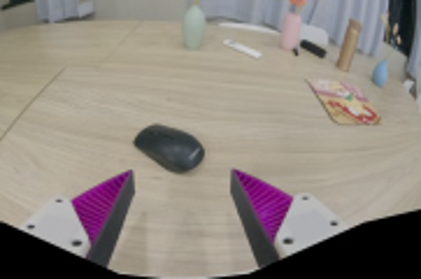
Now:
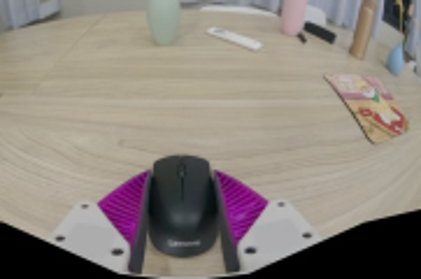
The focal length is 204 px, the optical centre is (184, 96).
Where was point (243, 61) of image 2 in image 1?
[246, 64]
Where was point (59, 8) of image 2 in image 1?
[94, 9]
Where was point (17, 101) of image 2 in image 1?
[82, 73]
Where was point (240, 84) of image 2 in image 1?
[242, 77]
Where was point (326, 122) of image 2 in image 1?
[299, 104]
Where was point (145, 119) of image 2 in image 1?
[182, 89]
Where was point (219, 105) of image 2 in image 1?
[228, 87]
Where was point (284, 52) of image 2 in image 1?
[278, 61]
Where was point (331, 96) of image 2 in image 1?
[307, 91]
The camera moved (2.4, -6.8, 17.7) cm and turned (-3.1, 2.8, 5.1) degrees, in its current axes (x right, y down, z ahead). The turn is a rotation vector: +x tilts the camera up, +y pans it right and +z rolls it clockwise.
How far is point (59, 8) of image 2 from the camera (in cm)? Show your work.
Match in image 1: (94, 9)
Lens distortion: too large to triangulate
Estimated depth ≈ 98.3 cm
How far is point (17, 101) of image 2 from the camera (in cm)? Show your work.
Match in image 1: (82, 73)
Lens distortion: too large to triangulate
Estimated depth ≈ 28.7 cm
